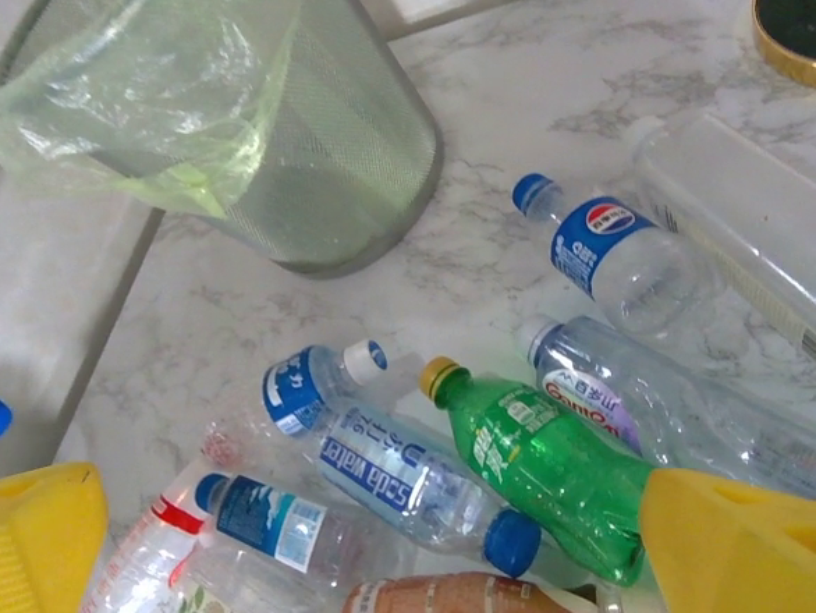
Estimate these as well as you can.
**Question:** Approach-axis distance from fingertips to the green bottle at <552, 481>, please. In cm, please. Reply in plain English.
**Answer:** 14.2 centimetres or so.

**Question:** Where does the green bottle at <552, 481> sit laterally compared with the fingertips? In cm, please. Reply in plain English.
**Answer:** Close to 9.0 centimetres right.

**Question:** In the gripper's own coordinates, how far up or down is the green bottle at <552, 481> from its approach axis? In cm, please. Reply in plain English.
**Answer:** It's 13.5 centimetres down.

